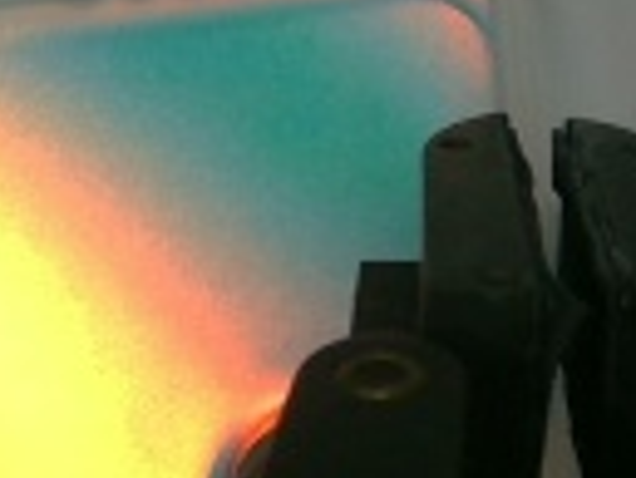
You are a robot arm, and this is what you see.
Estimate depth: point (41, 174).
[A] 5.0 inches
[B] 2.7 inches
A
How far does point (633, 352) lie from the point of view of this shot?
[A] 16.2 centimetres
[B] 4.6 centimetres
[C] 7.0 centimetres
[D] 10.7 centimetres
C
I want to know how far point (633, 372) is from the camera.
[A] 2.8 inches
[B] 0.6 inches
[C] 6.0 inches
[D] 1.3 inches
A
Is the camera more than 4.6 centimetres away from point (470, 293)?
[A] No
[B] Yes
B
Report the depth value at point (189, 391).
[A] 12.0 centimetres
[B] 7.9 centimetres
A
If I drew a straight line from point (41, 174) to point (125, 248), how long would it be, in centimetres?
1.3 centimetres.
